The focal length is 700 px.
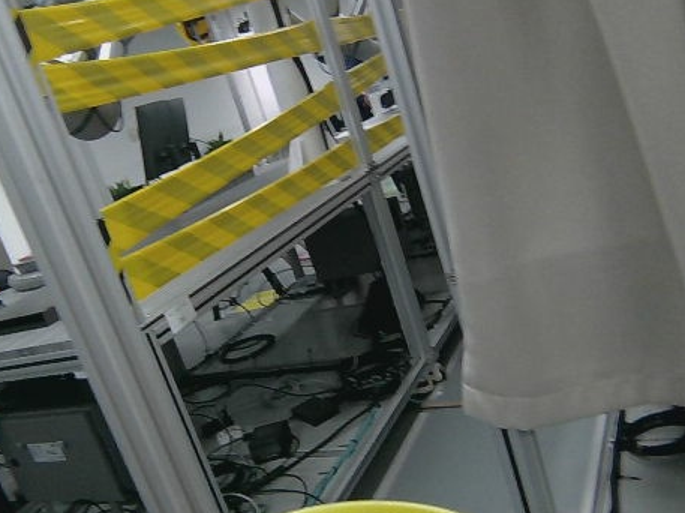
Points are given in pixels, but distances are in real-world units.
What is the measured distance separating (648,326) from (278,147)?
1.157m

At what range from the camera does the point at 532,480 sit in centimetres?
106.5

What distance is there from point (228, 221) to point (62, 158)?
3.969ft

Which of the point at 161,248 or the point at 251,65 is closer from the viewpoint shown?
the point at 161,248

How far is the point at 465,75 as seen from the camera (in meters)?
0.869

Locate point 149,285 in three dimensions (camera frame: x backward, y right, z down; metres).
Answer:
(-1.355, -0.381, 0.058)

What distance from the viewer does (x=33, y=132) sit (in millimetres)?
393

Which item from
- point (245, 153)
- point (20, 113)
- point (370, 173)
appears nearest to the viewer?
point (20, 113)

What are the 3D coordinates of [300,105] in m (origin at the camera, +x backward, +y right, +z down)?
(-1.983, -0.120, -0.427)

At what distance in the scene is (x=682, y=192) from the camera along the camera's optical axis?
744 millimetres

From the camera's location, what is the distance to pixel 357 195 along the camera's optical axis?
84.45 inches

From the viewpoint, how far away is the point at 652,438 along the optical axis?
165.0 centimetres

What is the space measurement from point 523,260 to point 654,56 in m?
0.303

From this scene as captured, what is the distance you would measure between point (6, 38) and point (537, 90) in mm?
651

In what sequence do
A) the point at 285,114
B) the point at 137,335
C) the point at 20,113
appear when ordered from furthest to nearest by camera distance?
the point at 285,114 > the point at 137,335 > the point at 20,113

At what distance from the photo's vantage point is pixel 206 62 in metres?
1.639

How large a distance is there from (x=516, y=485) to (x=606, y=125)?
0.563m

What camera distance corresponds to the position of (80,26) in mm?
1308

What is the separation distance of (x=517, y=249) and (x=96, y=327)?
639 mm

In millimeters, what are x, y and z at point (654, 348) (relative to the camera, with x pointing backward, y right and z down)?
(-916, 404, 120)

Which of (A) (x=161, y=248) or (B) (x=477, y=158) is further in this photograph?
(A) (x=161, y=248)

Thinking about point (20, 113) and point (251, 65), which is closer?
point (20, 113)

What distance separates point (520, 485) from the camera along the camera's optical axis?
1.075 m
